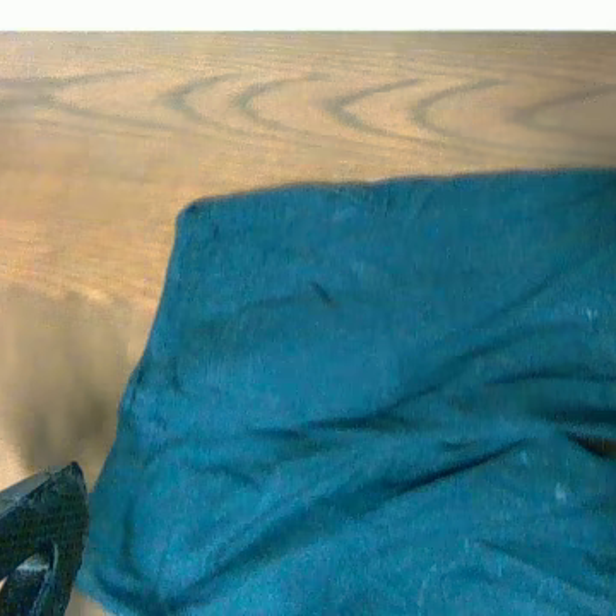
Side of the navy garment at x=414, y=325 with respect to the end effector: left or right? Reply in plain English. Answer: Horizontally, the navy garment is offset from the gripper to the right.
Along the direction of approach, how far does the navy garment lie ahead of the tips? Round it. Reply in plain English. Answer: Looking down the gripper's axis, the fingertips are behind the navy garment by 40 centimeters.
